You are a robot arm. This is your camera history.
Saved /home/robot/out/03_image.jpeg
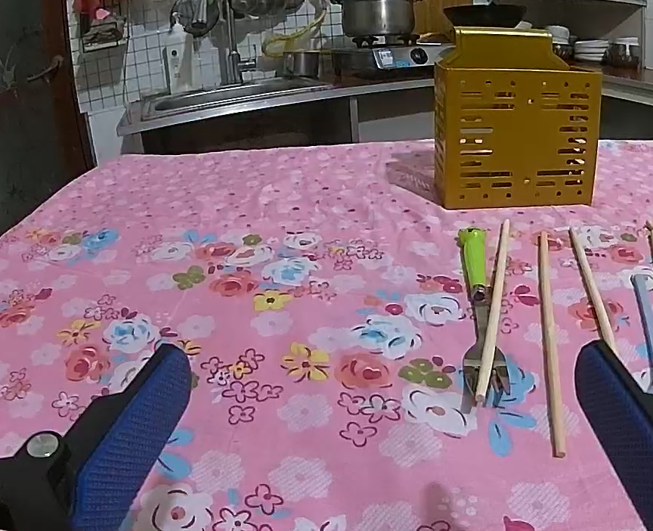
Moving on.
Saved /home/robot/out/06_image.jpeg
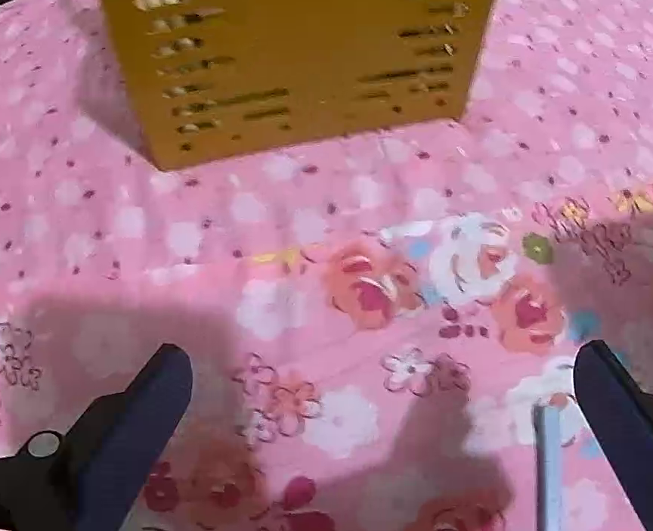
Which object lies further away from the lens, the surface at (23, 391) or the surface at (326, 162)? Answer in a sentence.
The more distant is the surface at (326, 162).
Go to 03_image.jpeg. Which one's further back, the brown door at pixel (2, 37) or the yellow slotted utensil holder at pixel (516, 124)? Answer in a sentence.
The brown door is further.
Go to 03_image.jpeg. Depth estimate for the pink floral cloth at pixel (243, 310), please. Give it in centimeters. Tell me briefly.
Around 30.4 cm.
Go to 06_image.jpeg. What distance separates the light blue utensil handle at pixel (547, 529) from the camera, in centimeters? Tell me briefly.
Somewhere near 13.2 cm.
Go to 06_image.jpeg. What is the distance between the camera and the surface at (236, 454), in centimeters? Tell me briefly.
Roughly 14.8 cm from the viewpoint.
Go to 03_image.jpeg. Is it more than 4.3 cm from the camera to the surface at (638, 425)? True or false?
True
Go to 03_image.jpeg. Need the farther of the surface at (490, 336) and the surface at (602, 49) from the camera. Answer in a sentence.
The surface at (602, 49) is farther.
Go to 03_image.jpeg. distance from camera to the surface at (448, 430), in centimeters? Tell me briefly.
Close to 20.2 cm.
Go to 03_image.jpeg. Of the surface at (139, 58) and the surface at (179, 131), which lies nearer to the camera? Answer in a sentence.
The surface at (179, 131) is closer.
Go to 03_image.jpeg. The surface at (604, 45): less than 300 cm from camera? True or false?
True
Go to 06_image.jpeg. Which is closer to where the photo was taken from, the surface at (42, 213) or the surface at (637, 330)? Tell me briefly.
Going with the surface at (637, 330).
